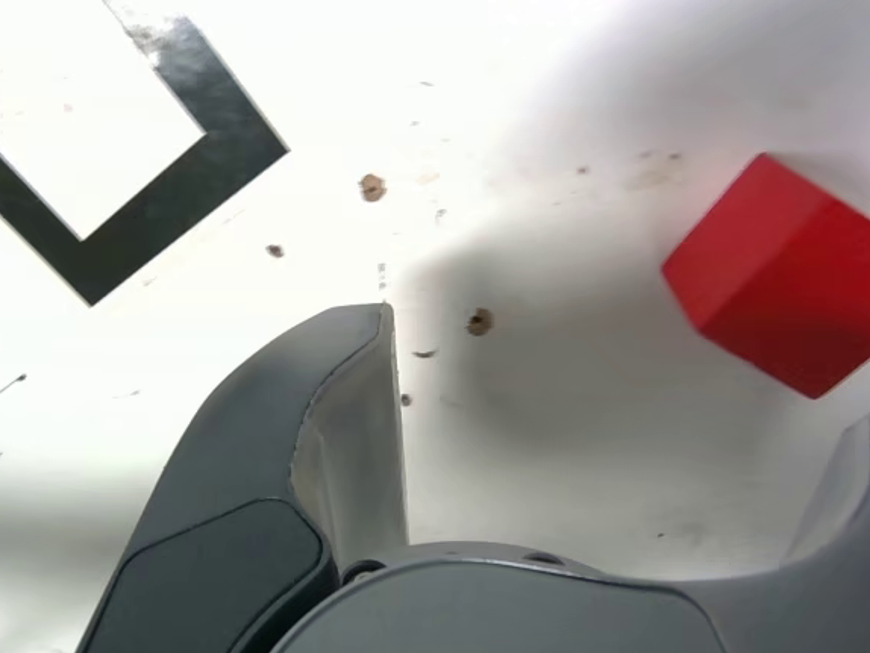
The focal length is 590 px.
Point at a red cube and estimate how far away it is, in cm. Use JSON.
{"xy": [787, 274], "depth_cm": 13.5}
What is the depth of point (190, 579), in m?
0.07
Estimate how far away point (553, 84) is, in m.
0.16
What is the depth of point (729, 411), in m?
0.20
